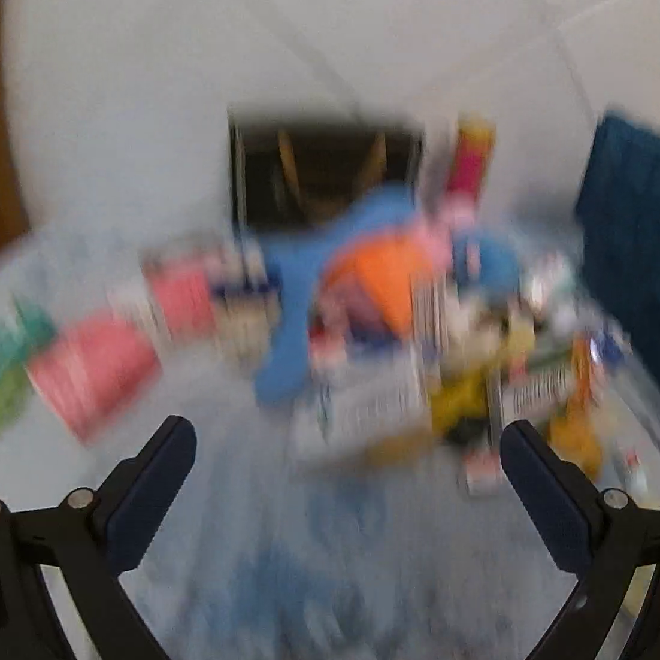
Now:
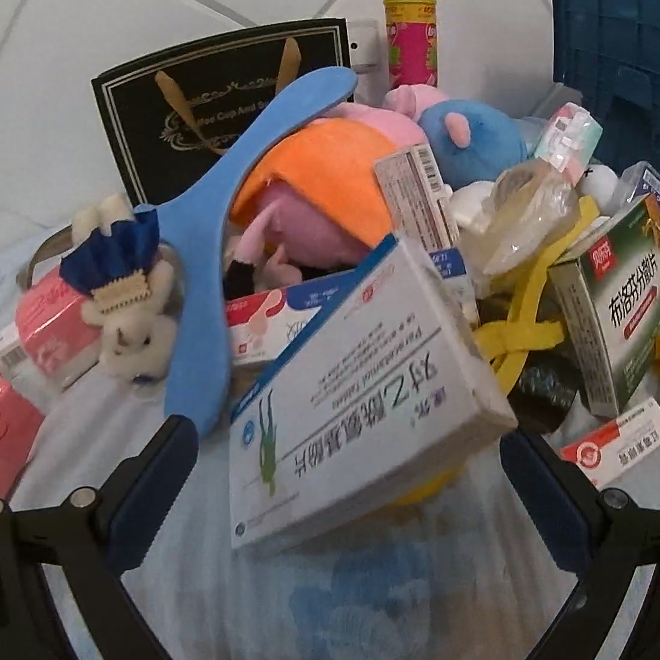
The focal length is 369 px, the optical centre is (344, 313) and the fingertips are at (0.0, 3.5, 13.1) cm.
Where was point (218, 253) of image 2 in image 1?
[310, 300]
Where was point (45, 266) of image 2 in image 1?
[176, 261]
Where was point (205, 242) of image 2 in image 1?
[301, 289]
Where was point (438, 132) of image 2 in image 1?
[461, 256]
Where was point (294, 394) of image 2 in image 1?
[342, 398]
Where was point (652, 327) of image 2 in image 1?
[547, 420]
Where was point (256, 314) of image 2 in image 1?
[326, 347]
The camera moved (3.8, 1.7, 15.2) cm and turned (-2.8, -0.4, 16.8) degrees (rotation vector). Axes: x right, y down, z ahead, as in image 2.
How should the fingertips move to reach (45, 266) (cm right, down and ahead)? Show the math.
Same point in image 1: (176, 261)
Lens distortion: too large to triangulate
Depth by eye ≈ 21.4 cm
Right of the camera ≈ -23.1 cm
Down from the camera ≈ -3.6 cm
From the fingertips = (right, down, depth) - fingertips = (-23.1, -3.6, 21.4) - (0.0, 3.5, 13.1) = (-23.1, -7.1, 8.3) cm
If I closed now, would that point be between the fingertips? no
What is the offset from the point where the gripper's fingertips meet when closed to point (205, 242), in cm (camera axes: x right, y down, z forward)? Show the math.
Same point in image 1: (301, 289)
Lens distortion: too large to triangulate
Depth by eye ≈ 21.2 cm
Right of the camera ≈ -8.5 cm
Down from the camera ≈ -4.3 cm
From the fingertips = (right, down, depth) - fingertips = (-8.5, -4.3, 21.2) - (0.0, 3.5, 13.1) = (-8.5, -7.8, 8.1) cm
If I closed now, would that point be between the fingertips? no
